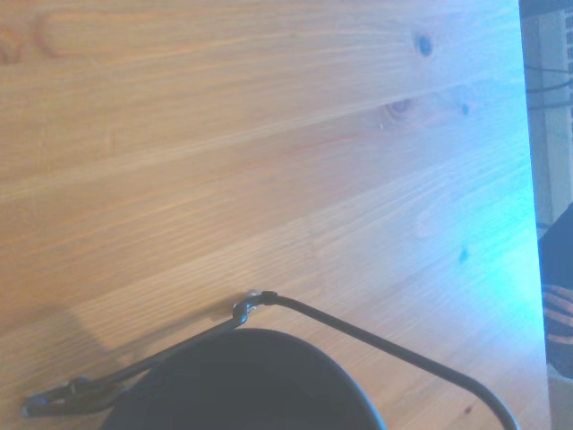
How far back from the lens is the spot at pixel x=242, y=248? Round it. Answer: 11 inches.
How far back from the lens is the spot at pixel x=216, y=111? Round it. Answer: 10 inches.
How far back from the lens is the spot at pixel x=457, y=398? Round it. Answer: 16 inches.
How far back from the lens is the spot at pixel x=300, y=193? Round it. Answer: 12 inches.
How far back from the lens is the spot at pixel x=158, y=341? Round it. Answer: 10 inches.
How far back from the lens is the spot at pixel x=63, y=64? Round it. Answer: 8 inches.
Say the depth of the spot at pixel x=406, y=45. Round it. Answer: 13 inches.
